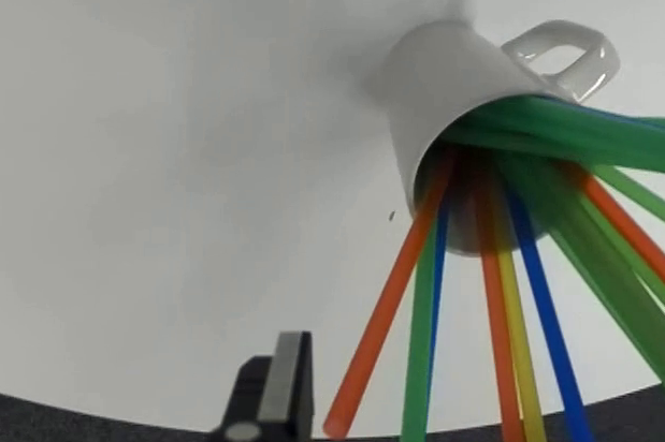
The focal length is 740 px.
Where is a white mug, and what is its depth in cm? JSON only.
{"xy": [448, 72], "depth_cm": 32.4}
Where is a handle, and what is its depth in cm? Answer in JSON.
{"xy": [587, 74], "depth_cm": 32.2}
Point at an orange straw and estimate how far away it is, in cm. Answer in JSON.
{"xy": [596, 192], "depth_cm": 32.4}
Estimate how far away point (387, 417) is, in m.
0.586
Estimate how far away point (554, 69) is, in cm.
41.6
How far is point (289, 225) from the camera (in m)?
0.447
